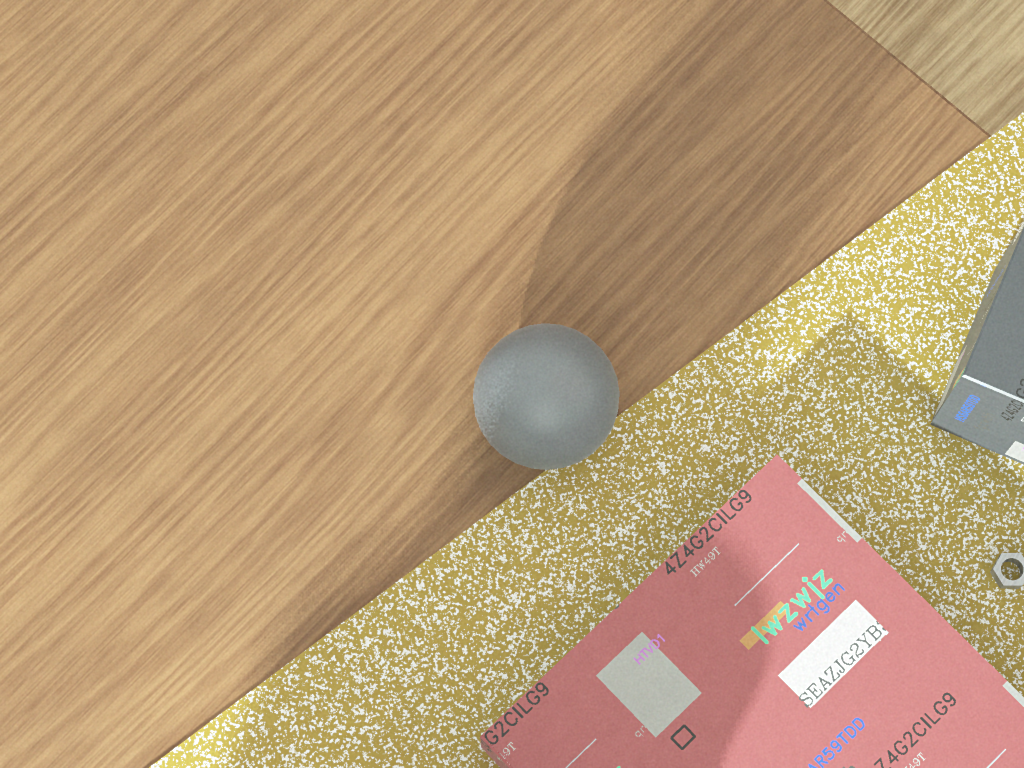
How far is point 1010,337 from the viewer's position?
2.817ft

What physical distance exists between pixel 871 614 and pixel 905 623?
0.013 meters

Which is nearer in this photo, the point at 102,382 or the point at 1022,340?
the point at 1022,340

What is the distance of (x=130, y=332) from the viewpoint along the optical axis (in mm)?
934

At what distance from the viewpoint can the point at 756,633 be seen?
0.867m

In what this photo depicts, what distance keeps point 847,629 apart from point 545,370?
5.88 inches

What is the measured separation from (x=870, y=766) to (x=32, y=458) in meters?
0.348

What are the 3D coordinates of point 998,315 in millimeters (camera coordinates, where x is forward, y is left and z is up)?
(861, -181, 26)

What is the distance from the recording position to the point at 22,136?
0.958 metres

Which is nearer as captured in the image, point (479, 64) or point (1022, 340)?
point (1022, 340)

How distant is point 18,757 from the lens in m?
0.887

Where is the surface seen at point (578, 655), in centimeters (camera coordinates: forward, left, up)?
(86.4, -2.5, -10.2)

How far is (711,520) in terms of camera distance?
879 mm

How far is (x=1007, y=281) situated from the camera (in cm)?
86.5

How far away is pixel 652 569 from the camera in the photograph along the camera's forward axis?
2.969ft

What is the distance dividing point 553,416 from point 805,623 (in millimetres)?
122
